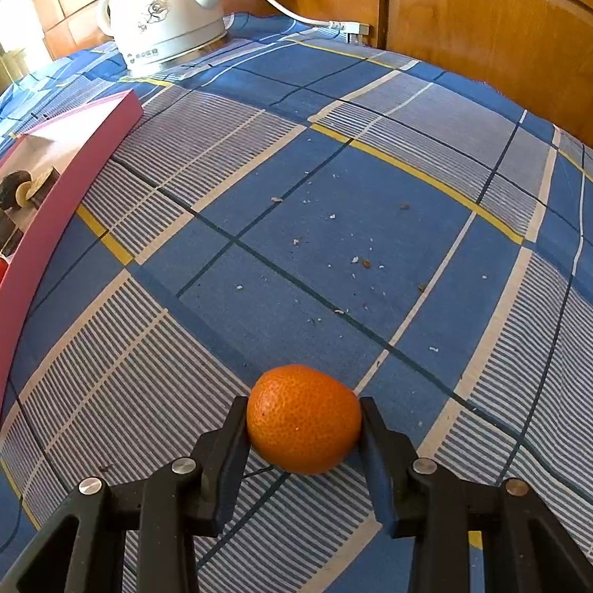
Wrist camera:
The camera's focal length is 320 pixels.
Edge to edge, how wide is the orange? Use centimeters.
3.8

What's the camera depth reading for the tray? Use centimeters.
22.9

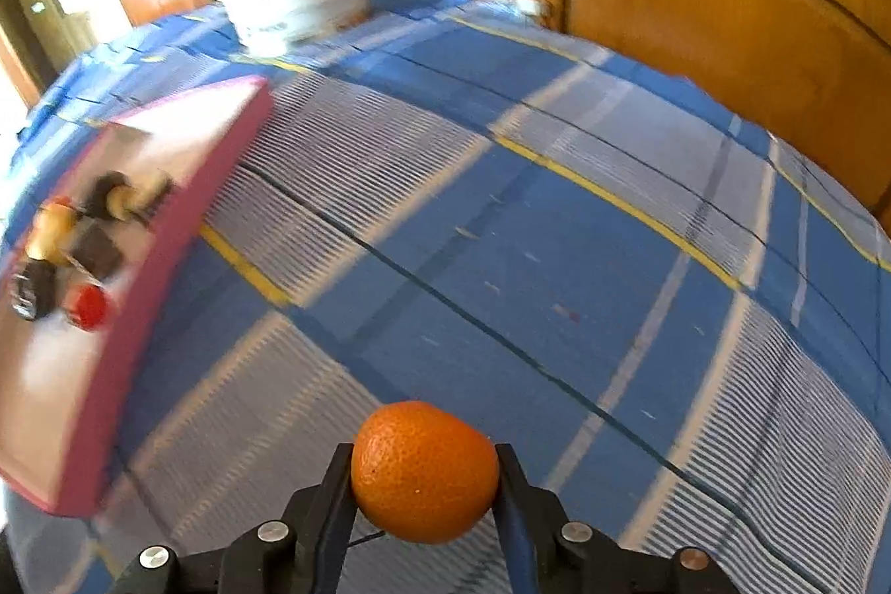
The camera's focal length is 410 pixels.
What's the camera depth reading for the orange? Use centimeters.
9.3

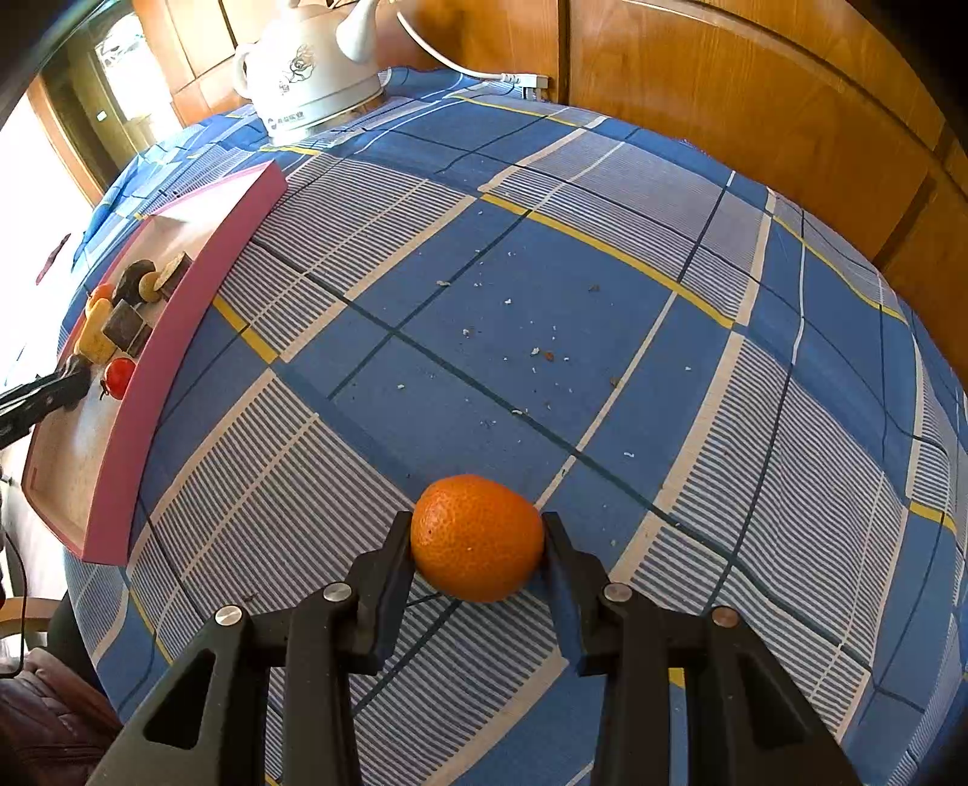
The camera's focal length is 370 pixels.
What's the camera depth reading for the orange at pixel (475, 533)? Use centimeters.
9.4

